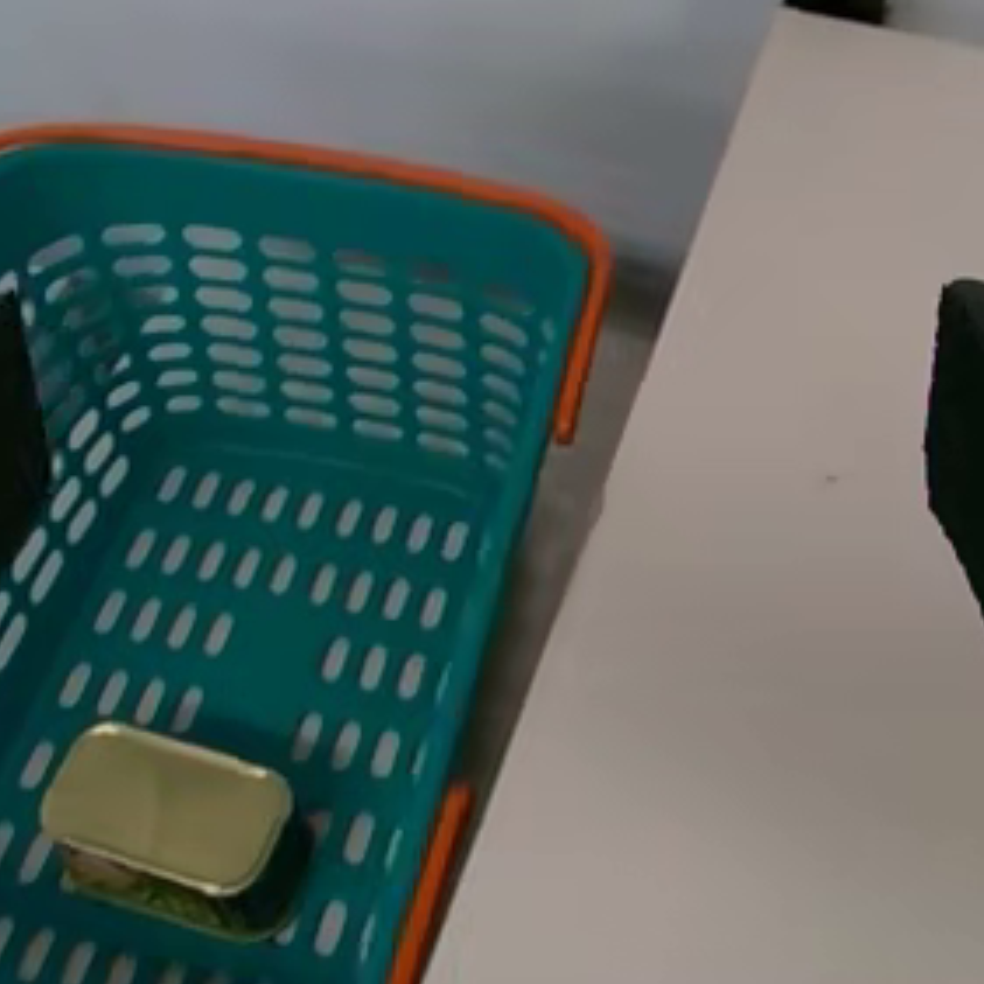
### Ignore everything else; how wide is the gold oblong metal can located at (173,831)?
2.5 inches

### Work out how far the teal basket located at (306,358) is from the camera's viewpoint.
25.3 inches

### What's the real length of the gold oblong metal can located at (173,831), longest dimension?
3.9 inches

